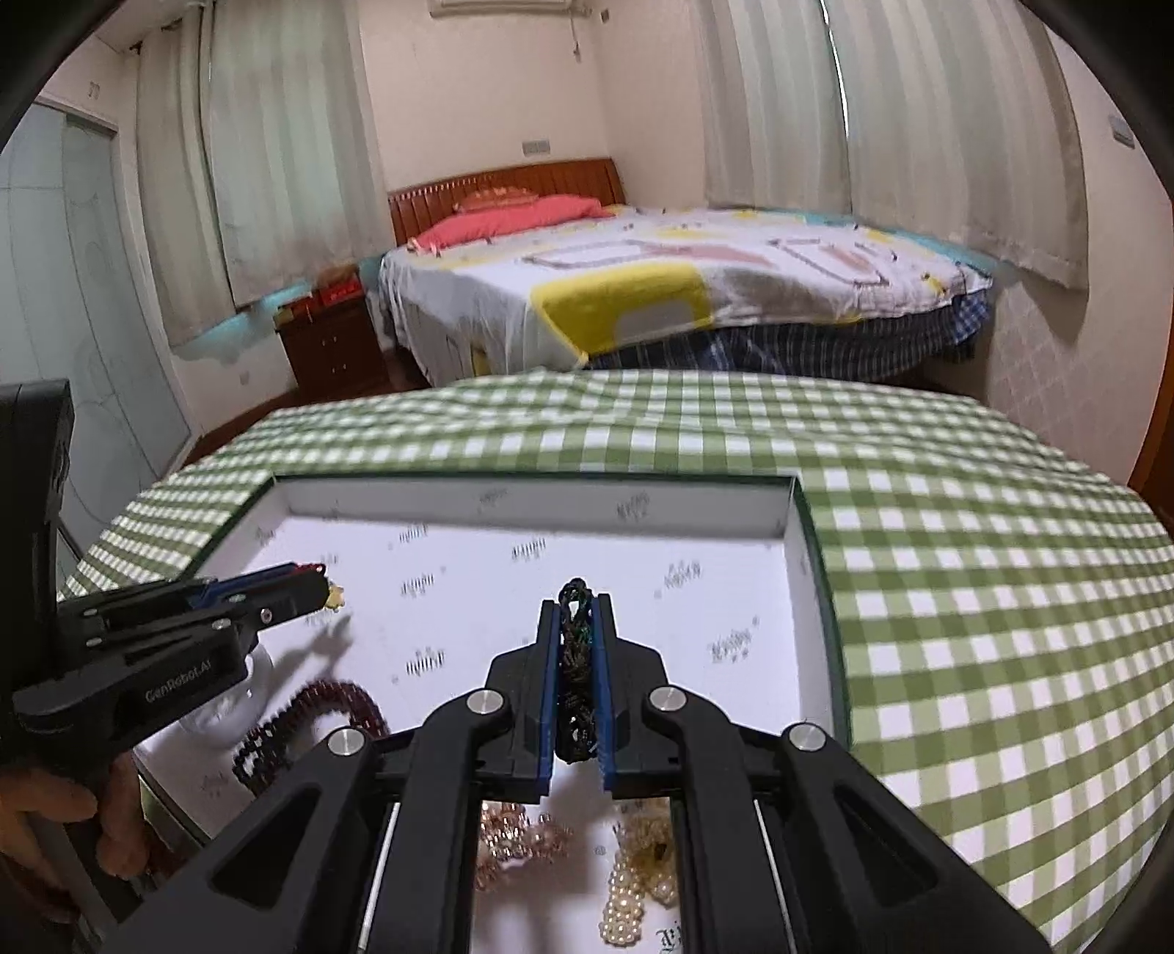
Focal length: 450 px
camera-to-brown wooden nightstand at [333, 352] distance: 181.2 cm.
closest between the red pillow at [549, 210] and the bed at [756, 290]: The bed.
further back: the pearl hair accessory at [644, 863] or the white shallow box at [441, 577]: The white shallow box.
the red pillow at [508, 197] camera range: 178.4 cm.
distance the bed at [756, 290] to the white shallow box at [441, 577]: 54.0 cm.
